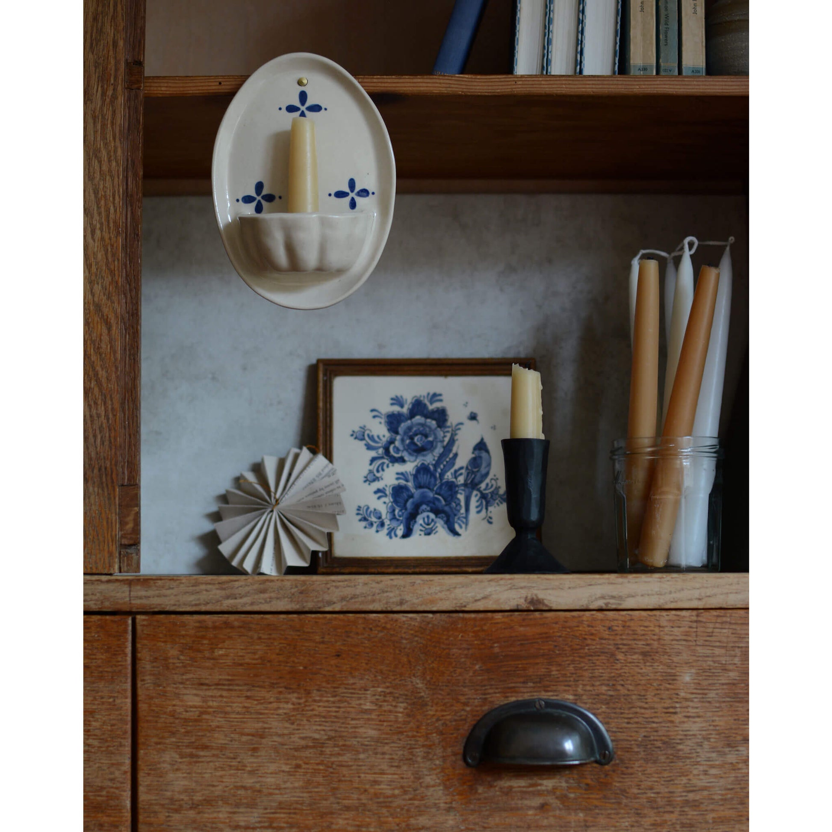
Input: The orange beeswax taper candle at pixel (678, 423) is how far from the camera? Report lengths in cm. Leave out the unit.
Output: 86
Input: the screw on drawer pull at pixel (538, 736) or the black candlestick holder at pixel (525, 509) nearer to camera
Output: screw on drawer pull
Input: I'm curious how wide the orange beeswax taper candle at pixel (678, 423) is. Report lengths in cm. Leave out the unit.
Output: 2
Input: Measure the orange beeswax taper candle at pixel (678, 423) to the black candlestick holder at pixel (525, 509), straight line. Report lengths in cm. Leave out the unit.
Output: 13
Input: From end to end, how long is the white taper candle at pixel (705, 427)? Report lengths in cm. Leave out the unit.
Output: 25
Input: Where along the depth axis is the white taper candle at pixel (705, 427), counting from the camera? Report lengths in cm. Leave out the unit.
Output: 88
